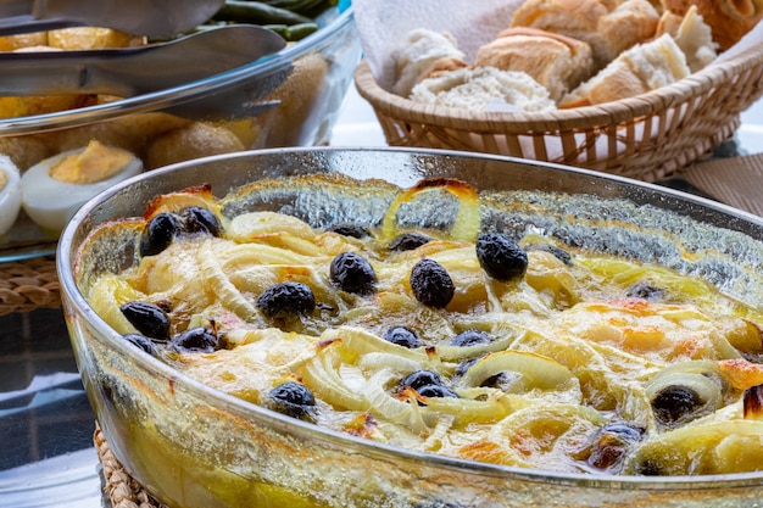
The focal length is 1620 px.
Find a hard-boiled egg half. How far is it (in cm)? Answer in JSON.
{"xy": [73, 182], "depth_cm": 74.7}
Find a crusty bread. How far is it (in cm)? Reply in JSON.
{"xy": [484, 90], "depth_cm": 89.2}
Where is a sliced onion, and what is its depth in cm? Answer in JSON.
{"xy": [521, 366], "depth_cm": 56.4}
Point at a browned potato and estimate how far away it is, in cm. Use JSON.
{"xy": [191, 144], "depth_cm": 78.0}
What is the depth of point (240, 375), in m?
0.551
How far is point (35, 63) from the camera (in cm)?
74.2
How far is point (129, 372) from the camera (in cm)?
52.7
